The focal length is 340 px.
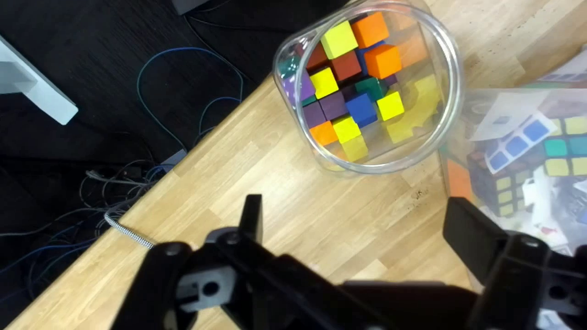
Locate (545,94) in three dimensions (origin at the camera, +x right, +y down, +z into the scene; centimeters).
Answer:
(21.4, -6.1, 28.6)

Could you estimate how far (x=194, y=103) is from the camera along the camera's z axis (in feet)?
3.651

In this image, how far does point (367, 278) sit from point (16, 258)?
1.375m

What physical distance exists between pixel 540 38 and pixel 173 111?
1000mm

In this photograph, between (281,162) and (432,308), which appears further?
(281,162)

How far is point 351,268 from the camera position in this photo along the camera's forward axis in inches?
19.32

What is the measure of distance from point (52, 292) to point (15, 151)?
907 mm

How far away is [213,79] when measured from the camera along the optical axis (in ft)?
3.584

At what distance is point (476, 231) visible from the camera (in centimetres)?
13.4

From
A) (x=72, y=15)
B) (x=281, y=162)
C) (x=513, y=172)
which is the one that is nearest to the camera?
(x=513, y=172)

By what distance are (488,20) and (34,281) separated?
1.617 metres

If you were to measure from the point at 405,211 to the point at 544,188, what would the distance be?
0.592 feet

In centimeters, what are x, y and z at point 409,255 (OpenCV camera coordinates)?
(16.7, 12.7, 48.4)

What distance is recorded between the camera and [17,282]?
127.9cm

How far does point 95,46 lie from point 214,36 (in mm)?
376

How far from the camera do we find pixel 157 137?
114.1 cm

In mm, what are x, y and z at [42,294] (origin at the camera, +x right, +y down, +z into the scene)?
(-371, 190, 499)

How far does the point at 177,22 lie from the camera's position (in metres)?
1.042

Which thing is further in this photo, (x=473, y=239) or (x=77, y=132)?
(x=77, y=132)

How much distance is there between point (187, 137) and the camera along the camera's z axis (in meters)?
1.144

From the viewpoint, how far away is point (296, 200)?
0.451 meters

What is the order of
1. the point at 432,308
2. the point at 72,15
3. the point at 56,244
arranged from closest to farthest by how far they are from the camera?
the point at 432,308 → the point at 72,15 → the point at 56,244

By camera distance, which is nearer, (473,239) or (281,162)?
(473,239)
